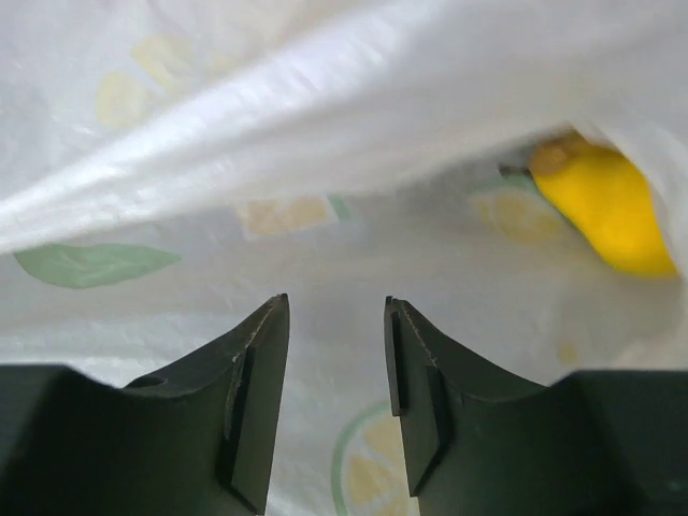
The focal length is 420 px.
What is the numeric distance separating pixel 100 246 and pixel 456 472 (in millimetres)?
308

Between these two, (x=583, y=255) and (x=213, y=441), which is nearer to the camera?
(x=213, y=441)

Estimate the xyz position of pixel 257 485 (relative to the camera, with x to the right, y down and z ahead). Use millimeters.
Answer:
(-21, 54, 99)

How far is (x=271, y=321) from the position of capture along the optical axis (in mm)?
116

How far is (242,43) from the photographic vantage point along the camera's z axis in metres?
0.28

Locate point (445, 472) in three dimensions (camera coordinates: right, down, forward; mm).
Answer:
(17, 37, 71)

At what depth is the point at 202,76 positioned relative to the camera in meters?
0.28

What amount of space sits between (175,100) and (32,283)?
0.18m

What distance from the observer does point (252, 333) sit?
105 millimetres

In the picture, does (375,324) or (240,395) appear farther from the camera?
(375,324)

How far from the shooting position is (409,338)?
0.11 m

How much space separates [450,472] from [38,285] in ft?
1.15

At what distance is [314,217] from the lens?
276 mm

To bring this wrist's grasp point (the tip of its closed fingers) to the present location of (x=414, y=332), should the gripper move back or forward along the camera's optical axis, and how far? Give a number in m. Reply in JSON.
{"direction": "back", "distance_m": 0.043}

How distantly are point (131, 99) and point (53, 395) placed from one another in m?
0.31

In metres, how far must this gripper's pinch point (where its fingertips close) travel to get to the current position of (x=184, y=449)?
0.10

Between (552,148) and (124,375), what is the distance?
1.071 ft

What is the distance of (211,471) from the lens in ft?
0.22

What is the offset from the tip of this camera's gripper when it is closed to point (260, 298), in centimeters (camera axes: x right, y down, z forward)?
(-5.5, 1.0, 13.7)

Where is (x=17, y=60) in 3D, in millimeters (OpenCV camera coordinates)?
(-241, -145, 307)

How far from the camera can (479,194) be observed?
10.35 inches

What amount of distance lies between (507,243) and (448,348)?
0.617 ft

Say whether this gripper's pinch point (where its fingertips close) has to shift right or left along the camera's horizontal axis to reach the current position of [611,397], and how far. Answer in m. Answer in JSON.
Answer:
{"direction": "right", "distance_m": 0.024}

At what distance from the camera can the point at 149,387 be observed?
0.222ft

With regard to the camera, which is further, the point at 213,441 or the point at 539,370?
the point at 539,370
